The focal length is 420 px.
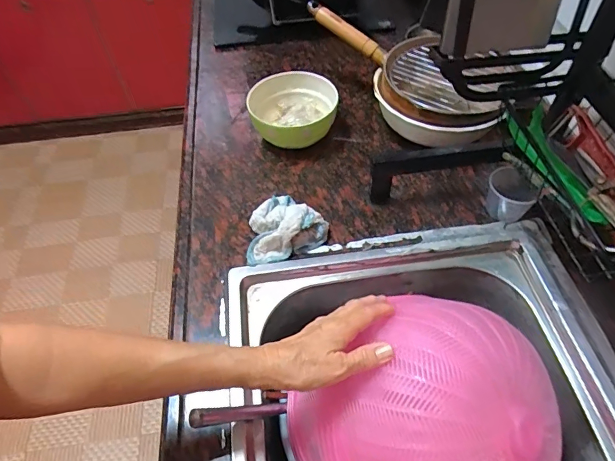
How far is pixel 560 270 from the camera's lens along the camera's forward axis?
22.29 inches

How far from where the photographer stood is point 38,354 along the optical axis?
0.310 m

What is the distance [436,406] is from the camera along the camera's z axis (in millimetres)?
355

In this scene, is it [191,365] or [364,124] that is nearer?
[191,365]

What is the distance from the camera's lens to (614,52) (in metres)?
0.507

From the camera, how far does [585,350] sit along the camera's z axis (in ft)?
1.676

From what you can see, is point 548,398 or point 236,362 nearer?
point 236,362

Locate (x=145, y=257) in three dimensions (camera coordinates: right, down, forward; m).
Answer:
(-0.613, 0.102, 1.596)

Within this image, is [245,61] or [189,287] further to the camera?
[245,61]

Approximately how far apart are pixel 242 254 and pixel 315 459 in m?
0.283

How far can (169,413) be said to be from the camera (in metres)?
0.467

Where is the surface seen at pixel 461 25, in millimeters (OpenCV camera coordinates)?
(160, -213, 437)

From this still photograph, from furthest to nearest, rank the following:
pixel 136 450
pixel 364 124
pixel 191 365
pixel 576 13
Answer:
pixel 136 450 > pixel 364 124 > pixel 576 13 > pixel 191 365

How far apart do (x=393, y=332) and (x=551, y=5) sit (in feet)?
1.219

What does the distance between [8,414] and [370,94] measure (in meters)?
0.736

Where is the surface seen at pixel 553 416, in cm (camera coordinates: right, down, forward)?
(23.4, 17.6, 40.0)

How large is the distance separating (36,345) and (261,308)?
0.972 feet

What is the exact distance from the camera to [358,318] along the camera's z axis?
1.329 ft

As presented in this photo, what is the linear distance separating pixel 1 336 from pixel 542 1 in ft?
1.861

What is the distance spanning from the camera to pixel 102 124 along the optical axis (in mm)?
2107

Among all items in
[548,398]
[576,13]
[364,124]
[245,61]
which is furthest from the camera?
[245,61]

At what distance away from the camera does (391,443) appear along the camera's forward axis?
1.186ft

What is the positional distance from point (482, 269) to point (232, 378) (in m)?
0.392
